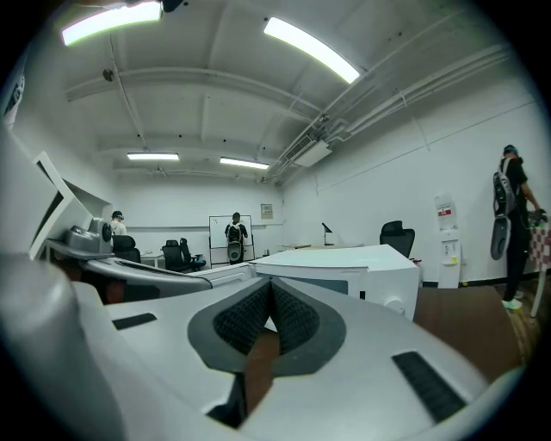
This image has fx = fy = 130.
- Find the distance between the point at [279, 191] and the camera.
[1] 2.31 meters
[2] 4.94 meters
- 2
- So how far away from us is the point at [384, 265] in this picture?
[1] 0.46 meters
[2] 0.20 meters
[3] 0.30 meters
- 2
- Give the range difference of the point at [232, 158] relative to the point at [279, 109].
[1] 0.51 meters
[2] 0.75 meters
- 2
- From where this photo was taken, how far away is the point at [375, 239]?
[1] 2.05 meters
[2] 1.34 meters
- 1
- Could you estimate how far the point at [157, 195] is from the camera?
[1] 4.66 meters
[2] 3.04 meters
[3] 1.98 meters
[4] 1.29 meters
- 2
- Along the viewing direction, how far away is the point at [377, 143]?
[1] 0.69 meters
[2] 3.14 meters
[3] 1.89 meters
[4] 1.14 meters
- 3
